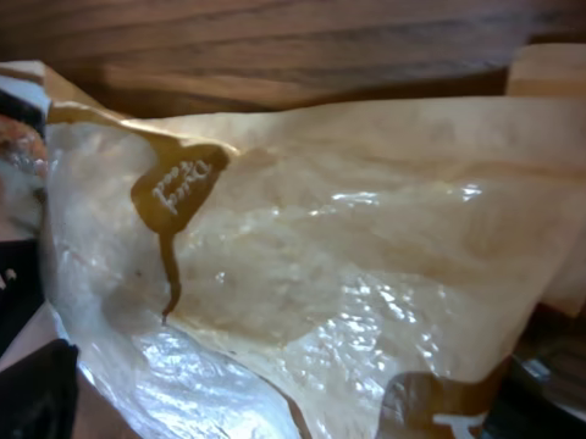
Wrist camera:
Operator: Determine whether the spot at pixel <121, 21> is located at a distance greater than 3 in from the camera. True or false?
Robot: true
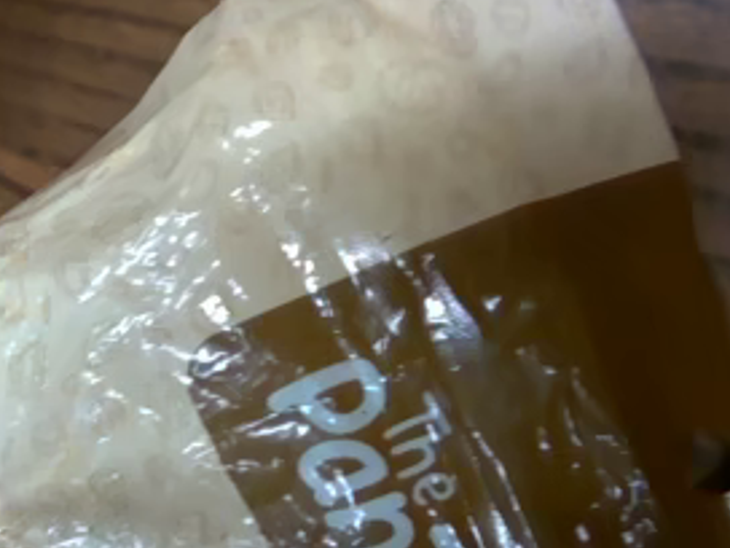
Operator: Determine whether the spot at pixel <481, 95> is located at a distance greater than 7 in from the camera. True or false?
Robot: false
